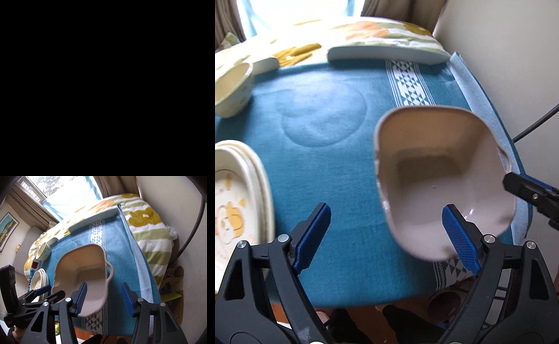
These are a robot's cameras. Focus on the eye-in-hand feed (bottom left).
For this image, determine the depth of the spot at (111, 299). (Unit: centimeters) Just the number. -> 16.2
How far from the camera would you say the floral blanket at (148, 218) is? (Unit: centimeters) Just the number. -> 41.5
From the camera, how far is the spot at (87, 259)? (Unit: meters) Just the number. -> 0.202
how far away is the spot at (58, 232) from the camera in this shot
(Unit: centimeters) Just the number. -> 91.2
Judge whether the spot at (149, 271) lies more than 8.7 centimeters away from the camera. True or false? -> true
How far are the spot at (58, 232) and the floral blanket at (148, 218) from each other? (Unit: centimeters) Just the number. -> 106.3
